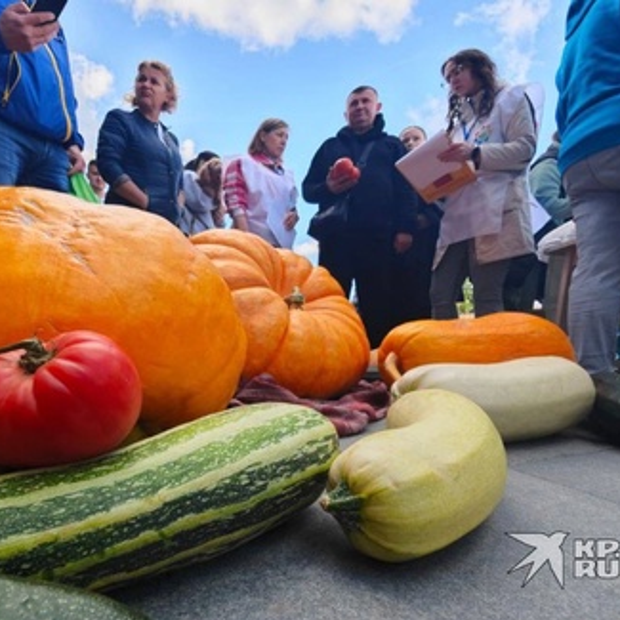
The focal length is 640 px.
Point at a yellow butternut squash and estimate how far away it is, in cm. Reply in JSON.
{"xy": [418, 477], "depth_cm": 62.6}
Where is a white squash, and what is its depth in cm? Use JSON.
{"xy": [512, 392], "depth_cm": 107.5}
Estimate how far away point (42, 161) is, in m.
1.845
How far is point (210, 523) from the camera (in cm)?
60.3
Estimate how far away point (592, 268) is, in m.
1.634
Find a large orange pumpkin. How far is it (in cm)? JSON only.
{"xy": [35, 294], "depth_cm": 66.2}
